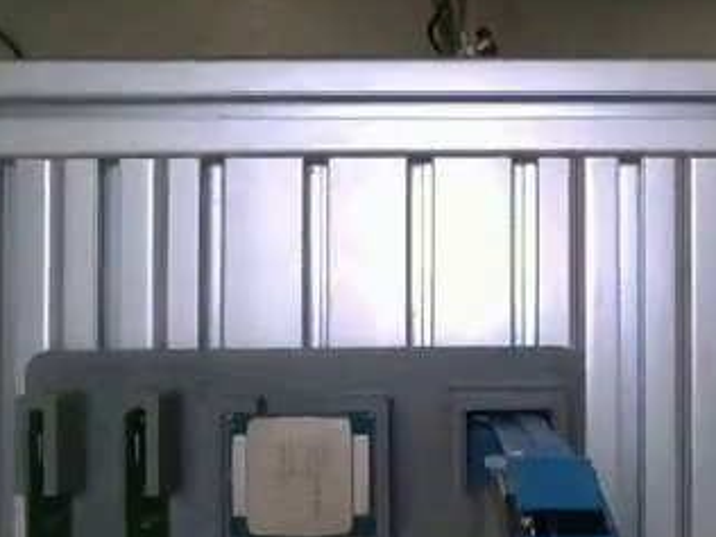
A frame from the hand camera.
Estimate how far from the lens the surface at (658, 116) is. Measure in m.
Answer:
0.329m from the camera.
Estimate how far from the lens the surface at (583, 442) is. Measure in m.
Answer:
0.319m from the camera.
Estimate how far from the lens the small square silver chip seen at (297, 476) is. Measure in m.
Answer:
0.316m from the camera.
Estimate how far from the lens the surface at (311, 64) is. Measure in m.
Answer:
0.347m from the camera.
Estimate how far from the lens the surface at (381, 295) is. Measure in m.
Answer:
0.337m from the camera.
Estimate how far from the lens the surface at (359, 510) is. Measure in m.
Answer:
0.314m from the camera.
